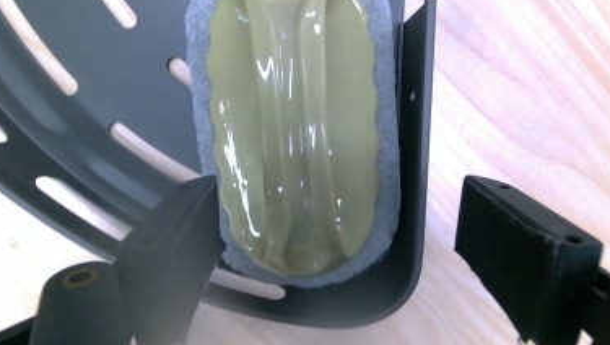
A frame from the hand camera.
Q1. Estimate, in the real 3D scene, the distance from the green scrubber at [295, 127] to the wooden table at [534, 87]. A rough figure will do. Tell me briefly.
A1. ~12 cm

Q2. is the green scrubber at [295, 127] behind the slotted grey tray at [67, 135] depth-wise
A2. No

Q3. Of the two, the wooden table at [534, 87] and pixel [161, 274], which is closest to the camera? Tell me briefly.
A3. Pixel [161, 274], I think.

Q4. What depth does the camera see pixel [415, 249] at? A rough figure will do. Tell me briefly.
A4. The camera is 13 cm from pixel [415, 249].

Q5. Work out how far pixel [374, 83] is from the camera's viewpoint. A rough figure will do. Tell me briefly.
A5. Somewhere near 13 cm.

Q6. Work out how far pixel [30, 59] is from the camera's viewpoint. A rough figure will do. Tell me briefly.
A6. Maybe 16 cm.

Q7. Determine whether pixel [174, 33] is located at a distance greater than 29 cm from the camera.
A7. No

Q8. So how far is the slotted grey tray at [67, 135] from pixel [374, 83]? A rough figure will do. Tell me briefly.
A8. Estimated: 14 cm.

